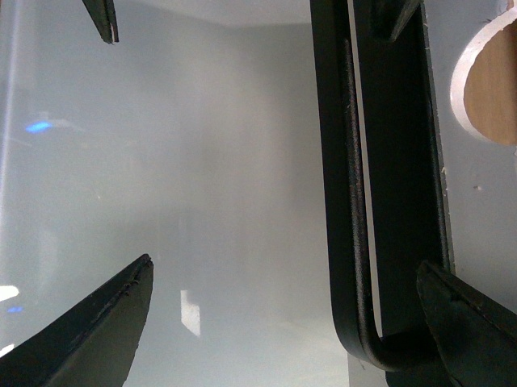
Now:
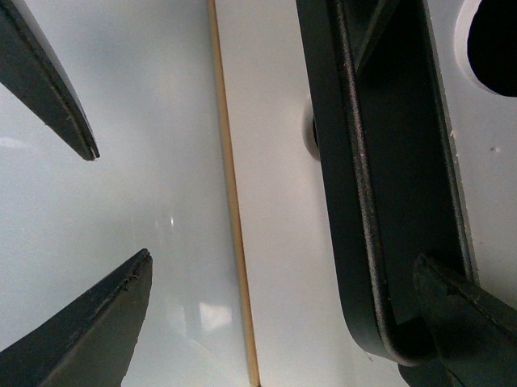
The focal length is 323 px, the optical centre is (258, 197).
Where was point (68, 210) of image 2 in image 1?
[259, 220]
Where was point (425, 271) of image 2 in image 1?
on the gripper
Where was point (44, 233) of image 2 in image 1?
[246, 234]
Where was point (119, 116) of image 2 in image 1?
[291, 156]
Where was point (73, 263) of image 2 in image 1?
[260, 257]
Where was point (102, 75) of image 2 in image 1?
[283, 127]
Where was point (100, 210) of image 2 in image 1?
[276, 221]
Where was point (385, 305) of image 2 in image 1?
on the gripper
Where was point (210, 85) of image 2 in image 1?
hidden
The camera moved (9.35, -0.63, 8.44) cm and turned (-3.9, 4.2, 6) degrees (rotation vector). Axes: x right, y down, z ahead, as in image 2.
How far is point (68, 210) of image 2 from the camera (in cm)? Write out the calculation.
Same point in image 1: (259, 220)
Lens distortion: small
Without the rotation = (259, 220) rotated by (3.9, -4.2, -6) degrees = (237, 199)
Disparity in x = 237 - 68 = 169 px
Pixels from centre = 237 - 258 = -21 px
Depth = (focal length × move right - pixels from centre × move ahead) / disparity = (323 × 9.35 - (-21) × 8.44) / 169 = (3020.05 - (-177.24)) / 169 = 3197.29 / 169 = 18.9 cm
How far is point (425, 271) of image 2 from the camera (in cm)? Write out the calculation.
Same point in image 1: it moves with the camera, so can't triangulate
Depth by eye ≈ 9.6 cm
